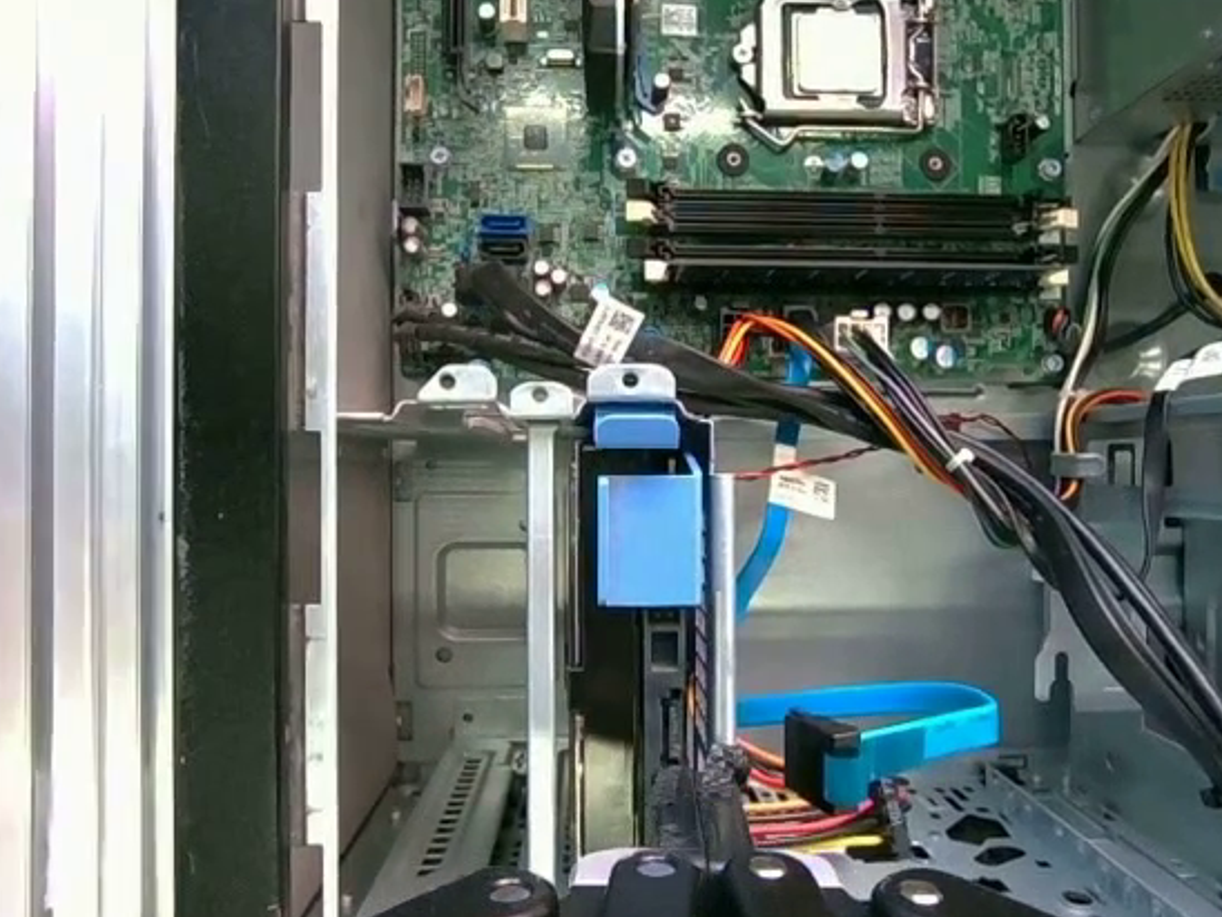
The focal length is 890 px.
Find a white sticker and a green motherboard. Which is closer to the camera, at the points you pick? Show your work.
White sticker: pixel (614, 324), depth ≈ 24.4 cm
Green motherboard: pixel (511, 134), depth ≈ 31.5 cm
Comparison: 24.4 < 31.5
Answer: white sticker
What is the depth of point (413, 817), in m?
0.257
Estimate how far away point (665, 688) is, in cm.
18.2
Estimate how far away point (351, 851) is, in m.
0.239
